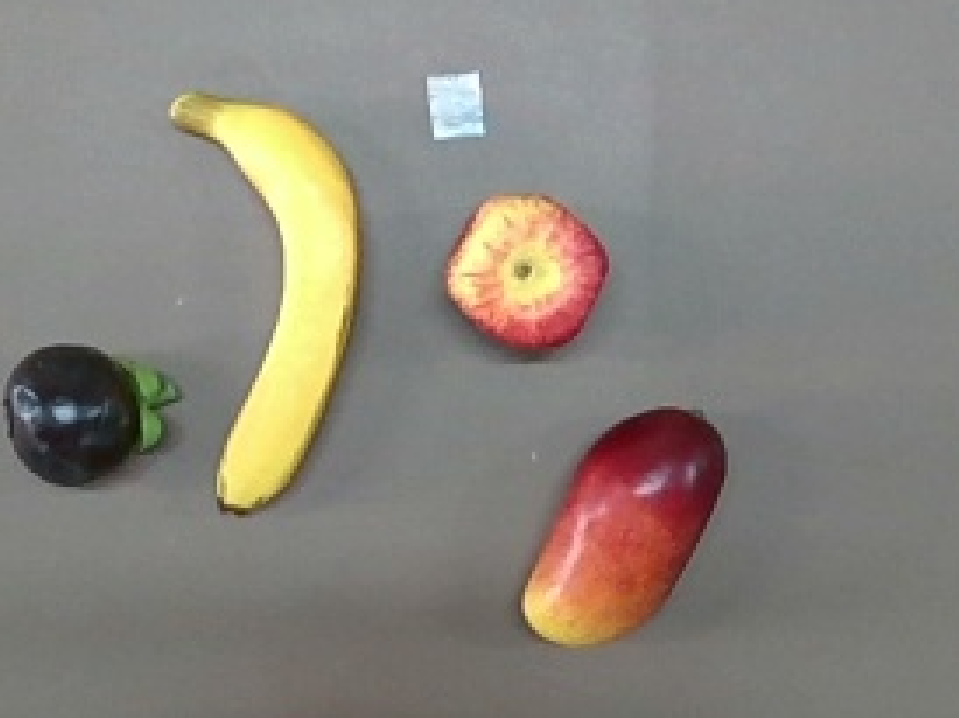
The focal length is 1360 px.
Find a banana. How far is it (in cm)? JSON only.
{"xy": [281, 152], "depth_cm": 60.3}
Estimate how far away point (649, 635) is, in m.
0.656
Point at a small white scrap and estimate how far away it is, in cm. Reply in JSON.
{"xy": [453, 96], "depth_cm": 63.4}
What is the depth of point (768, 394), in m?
0.650
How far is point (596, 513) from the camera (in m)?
0.602
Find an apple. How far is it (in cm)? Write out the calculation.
Pixel: (523, 274)
Edges: (459, 237), (594, 304)
Span in pixels = √((594 - 459)² + (304 - 237)²) = 151 px
Physical span ≈ 6.4 cm
Distance = focal length · physical span / span in pixels = 1360 · 6.4 / 151 = 57.6 cm
